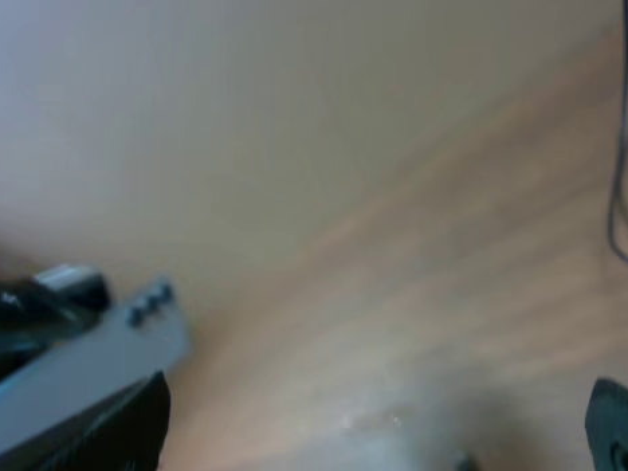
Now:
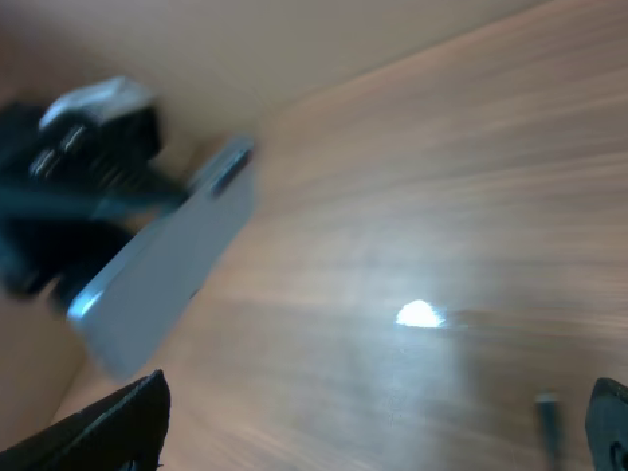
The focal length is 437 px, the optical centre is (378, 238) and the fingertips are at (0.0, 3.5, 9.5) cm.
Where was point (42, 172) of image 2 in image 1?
out of view
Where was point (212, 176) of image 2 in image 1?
[129, 306]
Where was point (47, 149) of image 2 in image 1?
out of view
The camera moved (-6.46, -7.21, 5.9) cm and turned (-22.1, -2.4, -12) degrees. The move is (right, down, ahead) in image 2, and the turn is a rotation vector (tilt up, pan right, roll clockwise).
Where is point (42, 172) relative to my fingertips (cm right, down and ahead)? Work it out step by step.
Same point in image 1: out of view, so can't triangulate
Depth by eye ~ 19.7 cm
Right of the camera ~ -15.4 cm
Down from the camera ~ -3.0 cm
Offset = (right, down, depth) - fingertips = (-15.4, -3.0, 19.7) - (0.0, 3.5, 9.5) = (-15.4, -6.5, 10.2) cm
Is that point where the fingertips would close? no
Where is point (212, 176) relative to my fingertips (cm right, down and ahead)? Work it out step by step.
Same point in image 1: (129, 306)
Lens distortion: small
With the camera's turn undone = (129, 306) rotated by (22.1, 2.4, 12) degrees = (153, 84)
Shift in y = 84 - 176 = -92 px
Pixels from centre = 84 - 238 = -154 px
Depth = (focal length * move down - pixels from centre * move ahead) / shift = (437 * (-7.21) - (-154) * 5.9) / (-92) = (-3150.77 - (-908.6)) / (-92) = -2242.17 / (-92) = 24.4 cm
Right of the camera = (x - centre x) * depth / focal length = (212 - 378) * 24.4 / 437 = -9.3 cm
Down from the camera = (y - centre y) * depth / focal length = (176 - 238) * 24.4 / 437 = -3.5 cm
Offset = (right, down, depth) - fingertips = (-9.3, -3.5, 24.4) - (0.0, 3.5, 9.5) = (-9.3, -7.0, 14.9) cm
Is that point where the fingertips would close? no
